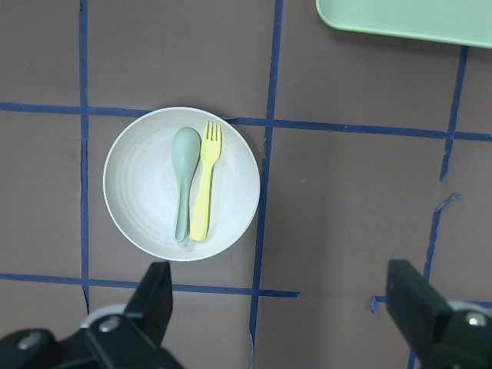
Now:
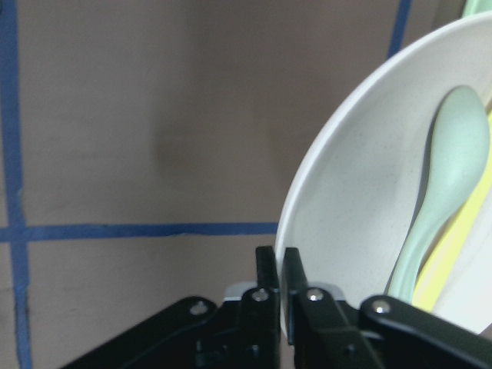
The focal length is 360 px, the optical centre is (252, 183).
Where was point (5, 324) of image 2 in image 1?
[77, 160]
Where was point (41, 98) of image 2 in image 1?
[96, 43]
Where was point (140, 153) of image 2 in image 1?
[139, 70]
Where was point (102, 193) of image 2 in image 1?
[121, 91]
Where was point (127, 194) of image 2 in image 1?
[133, 92]
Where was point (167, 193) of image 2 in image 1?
[153, 92]
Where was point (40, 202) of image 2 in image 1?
[94, 94]
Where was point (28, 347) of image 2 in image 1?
[86, 174]
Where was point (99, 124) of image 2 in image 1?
[120, 55]
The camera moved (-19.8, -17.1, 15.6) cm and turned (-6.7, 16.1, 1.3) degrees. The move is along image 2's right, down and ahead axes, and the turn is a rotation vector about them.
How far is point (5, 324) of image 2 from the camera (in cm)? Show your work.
In image 1: (77, 160)
Lens distortion: small
With the camera's turn undone = (77, 160) rotated by (6.7, -16.1, -1.3) degrees = (-78, 114)
Disparity in y = 114 − 324 = -210 px
Pixels from centre = 114 − 183 = -69 px
Depth = (focal length × move down − pixels from centre × move ahead) / disparity = (360 × (-17.1) − (-69) × 15.6) / (-210) = (-6156 − (-1076.4)) / (-210) = -5079.6 / (-210) = 24.2 cm
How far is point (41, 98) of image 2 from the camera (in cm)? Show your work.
In image 1: (96, 43)
Lens distortion: small
With the camera's turn undone = (96, 43) rotated by (6.7, -16.1, -1.3) degrees = (-66, -37)
Disparity in y = -37 − 98 = -135 px
Pixels from centre = -37 − 183 = -220 px
Depth = (focal length × move down − pixels from centre × move ahead) / disparity = (360 × (-17.1) − (-220) × 15.6) / (-135) = (-6156 − (-3432)) / (-135) = -2724 / (-135) = 20.2 cm
